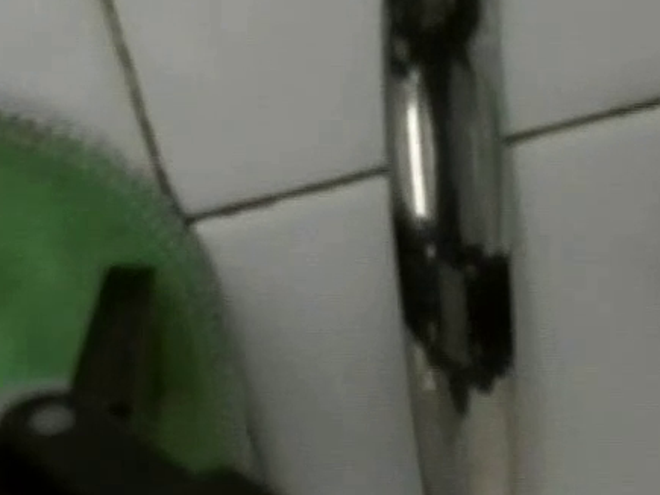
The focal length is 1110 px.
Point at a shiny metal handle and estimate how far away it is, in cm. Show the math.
Location: (437, 26)
Edges: (395, 247), (507, 240)
Size in pixels = √((507 - 395)² + (247 - 240)²) = 112 px
True size ≈ 1.6 cm
Depth = focal length · true size / size in pixels = 1110 · 1.6 / 112 = 15.9 cm
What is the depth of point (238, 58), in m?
0.155
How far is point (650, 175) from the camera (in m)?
0.159
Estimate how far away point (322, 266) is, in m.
0.164
